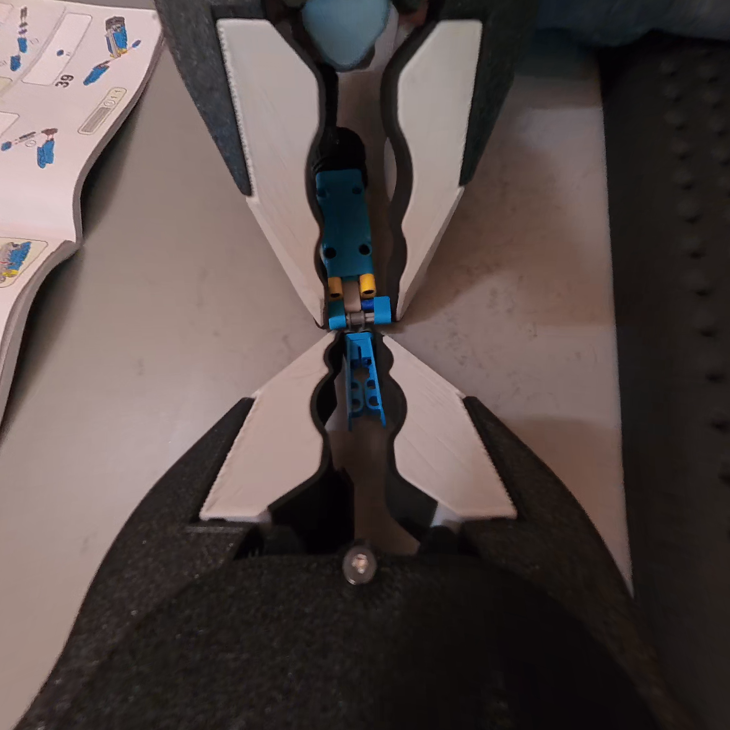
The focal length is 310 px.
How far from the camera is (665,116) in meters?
0.18

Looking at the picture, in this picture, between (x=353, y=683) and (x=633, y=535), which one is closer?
(x=353, y=683)

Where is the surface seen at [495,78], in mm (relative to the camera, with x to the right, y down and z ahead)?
(39, -86, 92)

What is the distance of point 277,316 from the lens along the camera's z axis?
0.16 metres

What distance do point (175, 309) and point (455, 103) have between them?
0.15 metres

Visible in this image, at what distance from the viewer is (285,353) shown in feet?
0.51

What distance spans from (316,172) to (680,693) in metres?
0.26

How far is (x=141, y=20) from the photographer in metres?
0.21

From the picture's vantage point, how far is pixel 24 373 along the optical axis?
0.484 feet

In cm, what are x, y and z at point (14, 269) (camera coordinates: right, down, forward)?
(-16.7, -4.5, 14.6)

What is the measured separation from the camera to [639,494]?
0.14 m

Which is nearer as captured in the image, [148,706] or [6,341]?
[148,706]

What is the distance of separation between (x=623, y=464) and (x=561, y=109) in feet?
0.74

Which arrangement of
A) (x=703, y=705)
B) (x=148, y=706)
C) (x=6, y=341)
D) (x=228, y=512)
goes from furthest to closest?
(x=6, y=341), (x=703, y=705), (x=228, y=512), (x=148, y=706)

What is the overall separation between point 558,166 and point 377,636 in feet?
0.83

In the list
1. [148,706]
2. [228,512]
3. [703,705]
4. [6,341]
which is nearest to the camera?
[148,706]

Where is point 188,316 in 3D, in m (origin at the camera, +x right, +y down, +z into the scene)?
(-0.092, -0.025, 0.158)

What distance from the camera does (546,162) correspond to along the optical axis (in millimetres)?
194

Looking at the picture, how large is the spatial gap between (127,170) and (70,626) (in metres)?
0.23

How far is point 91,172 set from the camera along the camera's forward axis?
178 millimetres

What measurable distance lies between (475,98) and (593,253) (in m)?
0.13

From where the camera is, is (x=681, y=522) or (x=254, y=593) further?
(x=681, y=522)

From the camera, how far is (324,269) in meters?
0.14
